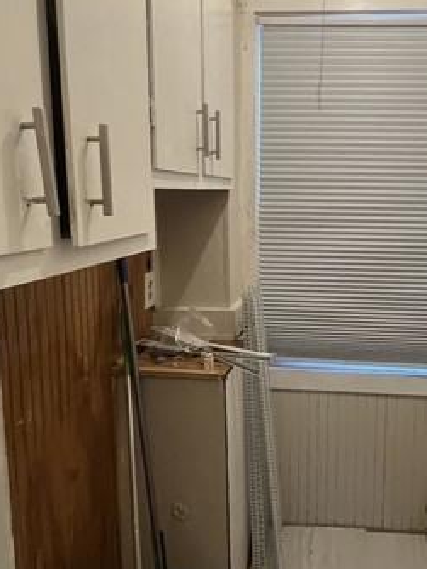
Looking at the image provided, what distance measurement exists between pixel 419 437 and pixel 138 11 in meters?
1.99

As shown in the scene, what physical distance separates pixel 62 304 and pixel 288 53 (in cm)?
139

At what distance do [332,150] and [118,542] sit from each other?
1.68 meters

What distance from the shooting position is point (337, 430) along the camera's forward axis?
236 centimetres

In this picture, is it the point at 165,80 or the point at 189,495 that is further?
the point at 189,495

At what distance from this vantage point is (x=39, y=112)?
0.72m

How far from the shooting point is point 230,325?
2140 mm

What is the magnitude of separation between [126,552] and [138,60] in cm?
162

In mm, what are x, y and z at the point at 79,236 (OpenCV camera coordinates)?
(-187, -71, 847)

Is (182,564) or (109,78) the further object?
(182,564)

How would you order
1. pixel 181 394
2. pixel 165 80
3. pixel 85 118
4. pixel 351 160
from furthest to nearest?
pixel 351 160 → pixel 181 394 → pixel 165 80 → pixel 85 118

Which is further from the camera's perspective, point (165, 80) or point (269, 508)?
point (269, 508)

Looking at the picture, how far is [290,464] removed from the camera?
244 centimetres

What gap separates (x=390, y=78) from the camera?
209cm

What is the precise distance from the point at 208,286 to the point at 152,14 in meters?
1.12

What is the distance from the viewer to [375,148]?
2.14 metres

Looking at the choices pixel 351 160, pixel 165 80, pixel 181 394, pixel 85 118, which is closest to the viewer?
pixel 85 118

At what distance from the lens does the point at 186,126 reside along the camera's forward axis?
1.40 m

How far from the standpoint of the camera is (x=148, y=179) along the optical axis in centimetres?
111

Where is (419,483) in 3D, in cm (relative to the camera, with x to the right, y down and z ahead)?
(94, 90, 228)

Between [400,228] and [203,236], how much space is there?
83 centimetres

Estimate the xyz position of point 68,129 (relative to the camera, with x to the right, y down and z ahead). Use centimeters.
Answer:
(-19, -22, 80)

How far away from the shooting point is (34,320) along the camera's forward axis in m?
1.43
